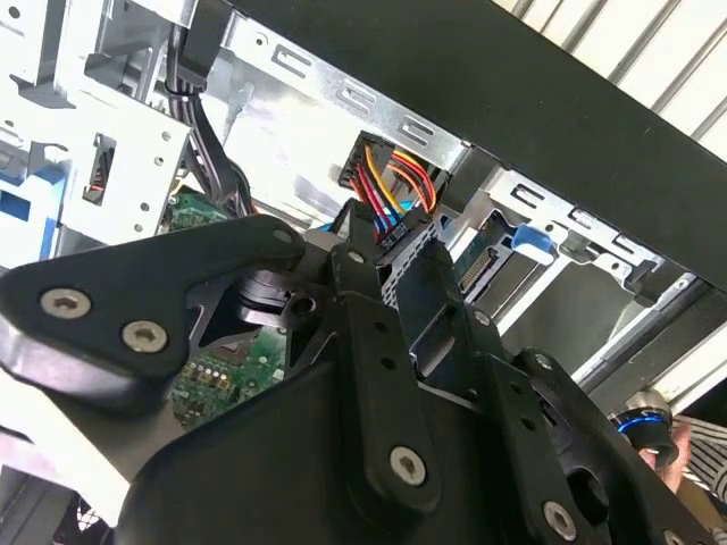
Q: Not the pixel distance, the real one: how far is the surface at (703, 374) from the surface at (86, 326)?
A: 538 millimetres.
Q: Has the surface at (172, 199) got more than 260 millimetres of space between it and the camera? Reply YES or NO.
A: YES.
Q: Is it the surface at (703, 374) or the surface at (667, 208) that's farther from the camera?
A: The surface at (703, 374).
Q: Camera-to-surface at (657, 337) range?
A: 186 millimetres.
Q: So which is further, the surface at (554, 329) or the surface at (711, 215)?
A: The surface at (554, 329).
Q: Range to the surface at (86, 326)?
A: 64 millimetres.
